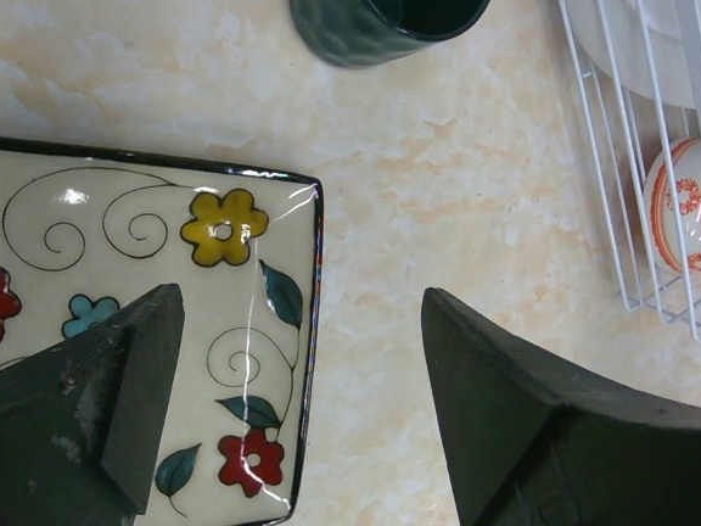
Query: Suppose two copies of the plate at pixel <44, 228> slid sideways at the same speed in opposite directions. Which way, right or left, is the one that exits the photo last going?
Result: Right.
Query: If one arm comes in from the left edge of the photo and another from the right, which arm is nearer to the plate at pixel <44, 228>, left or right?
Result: Left.
